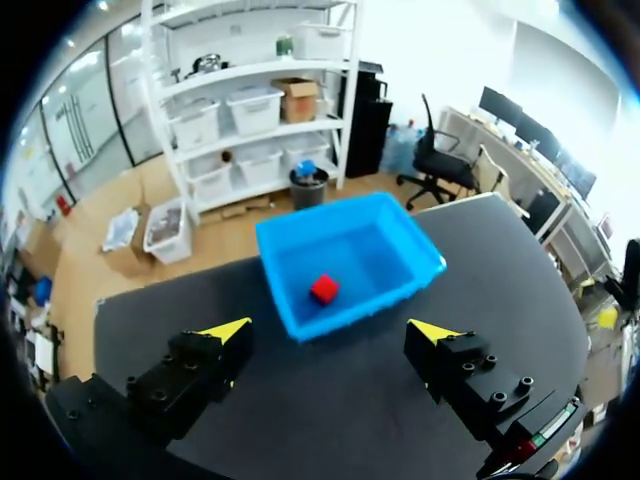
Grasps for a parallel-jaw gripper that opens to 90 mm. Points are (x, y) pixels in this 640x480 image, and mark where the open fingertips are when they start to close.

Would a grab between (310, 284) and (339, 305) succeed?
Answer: Yes

